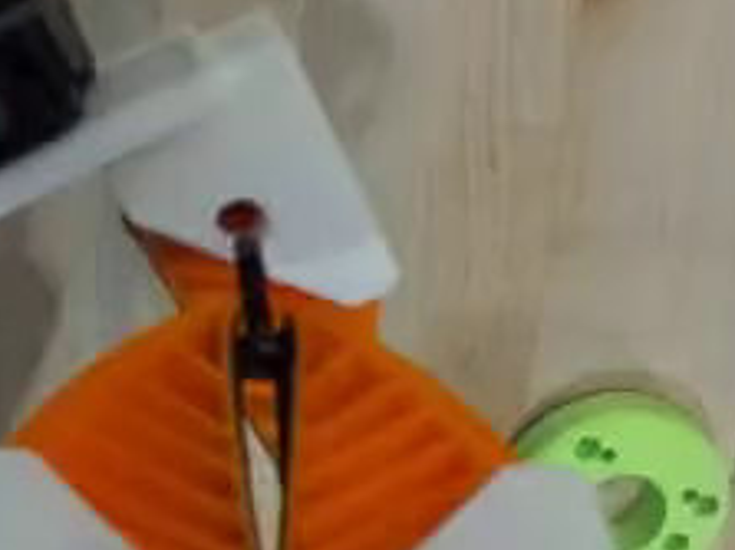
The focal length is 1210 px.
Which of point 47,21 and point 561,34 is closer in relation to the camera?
point 47,21

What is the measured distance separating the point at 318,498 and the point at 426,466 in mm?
16

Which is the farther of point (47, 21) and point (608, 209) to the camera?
point (608, 209)

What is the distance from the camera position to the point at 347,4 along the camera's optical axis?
0.389 metres

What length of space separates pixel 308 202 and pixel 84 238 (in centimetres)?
20.0

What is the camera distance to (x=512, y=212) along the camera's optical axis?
1.410 ft

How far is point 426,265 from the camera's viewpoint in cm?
43.1

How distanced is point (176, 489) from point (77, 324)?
270 millimetres

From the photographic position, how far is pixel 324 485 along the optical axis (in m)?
0.155

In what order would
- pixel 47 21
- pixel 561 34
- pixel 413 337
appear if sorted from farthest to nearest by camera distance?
pixel 413 337 > pixel 561 34 > pixel 47 21

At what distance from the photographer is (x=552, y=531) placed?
0.476 feet

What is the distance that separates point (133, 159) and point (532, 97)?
0.754ft

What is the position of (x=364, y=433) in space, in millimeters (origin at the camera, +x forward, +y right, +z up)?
(164, -1, -22)

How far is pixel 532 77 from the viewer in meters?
0.412

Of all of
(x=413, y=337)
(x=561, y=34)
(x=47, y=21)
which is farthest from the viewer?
(x=413, y=337)

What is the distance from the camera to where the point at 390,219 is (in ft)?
1.381

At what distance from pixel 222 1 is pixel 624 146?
5.84 inches

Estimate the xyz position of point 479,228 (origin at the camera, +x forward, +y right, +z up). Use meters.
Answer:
(0.429, 0.038, 0.016)

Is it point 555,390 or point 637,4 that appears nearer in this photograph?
point 637,4

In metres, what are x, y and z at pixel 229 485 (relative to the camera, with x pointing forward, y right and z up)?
(0.157, -0.018, -0.028)

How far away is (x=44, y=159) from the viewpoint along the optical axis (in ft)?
0.636

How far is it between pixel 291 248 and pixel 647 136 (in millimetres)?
236

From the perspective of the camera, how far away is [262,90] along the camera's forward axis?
207 millimetres
